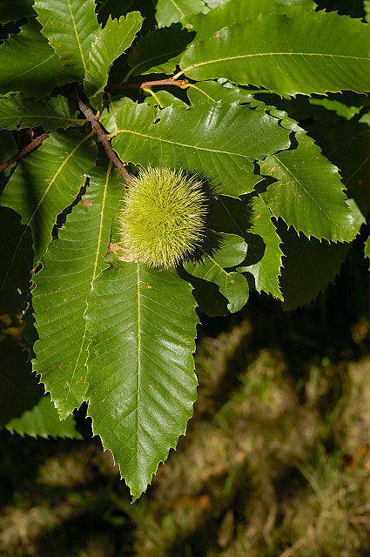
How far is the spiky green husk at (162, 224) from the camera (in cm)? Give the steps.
Endpoints: (162, 168), (162, 268)
Actual span ≈ 6.4 cm
Span in the image = 268 - 168 = 100 px
Focal length ≈ 1380 px
Distance from the camera = focal length · actual span / span in the image = 1380 · 6.4 / 100 = 88.3 cm
